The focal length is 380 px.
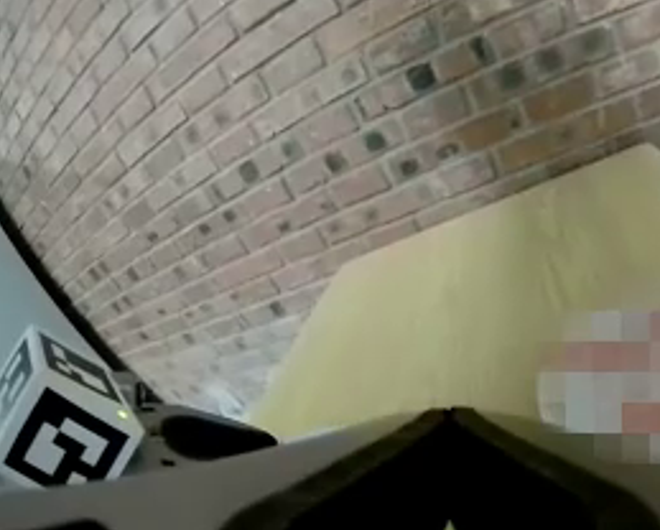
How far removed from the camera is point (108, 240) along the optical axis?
41.09 inches

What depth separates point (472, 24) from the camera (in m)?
0.467

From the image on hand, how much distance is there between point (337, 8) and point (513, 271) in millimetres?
475

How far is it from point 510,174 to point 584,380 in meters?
0.424

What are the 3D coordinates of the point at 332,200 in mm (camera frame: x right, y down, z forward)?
(3, -121, 723)

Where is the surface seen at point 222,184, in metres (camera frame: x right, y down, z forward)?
(-0.222, -0.160, 0.795)

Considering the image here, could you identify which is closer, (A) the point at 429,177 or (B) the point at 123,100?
(A) the point at 429,177

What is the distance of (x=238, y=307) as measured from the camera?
3.249 feet

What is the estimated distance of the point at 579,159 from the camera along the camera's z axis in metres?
0.511

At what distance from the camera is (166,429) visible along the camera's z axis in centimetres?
28.4

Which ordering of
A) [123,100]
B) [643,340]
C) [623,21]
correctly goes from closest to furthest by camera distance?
[643,340], [623,21], [123,100]

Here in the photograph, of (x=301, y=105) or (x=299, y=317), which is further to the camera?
(x=299, y=317)

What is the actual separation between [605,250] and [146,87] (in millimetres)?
852

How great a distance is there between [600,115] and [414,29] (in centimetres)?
32.5

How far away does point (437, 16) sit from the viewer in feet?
1.575

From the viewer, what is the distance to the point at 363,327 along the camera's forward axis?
53.1 cm

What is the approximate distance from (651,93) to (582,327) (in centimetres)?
43.8

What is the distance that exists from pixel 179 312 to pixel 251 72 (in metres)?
0.702

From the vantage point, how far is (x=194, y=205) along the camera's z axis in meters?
0.853

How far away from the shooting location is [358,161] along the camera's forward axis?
0.661 metres

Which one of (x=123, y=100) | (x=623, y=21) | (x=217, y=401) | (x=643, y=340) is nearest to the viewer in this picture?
(x=643, y=340)

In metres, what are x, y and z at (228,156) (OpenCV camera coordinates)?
(-0.205, -0.207, 0.753)

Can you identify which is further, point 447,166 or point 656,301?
point 447,166
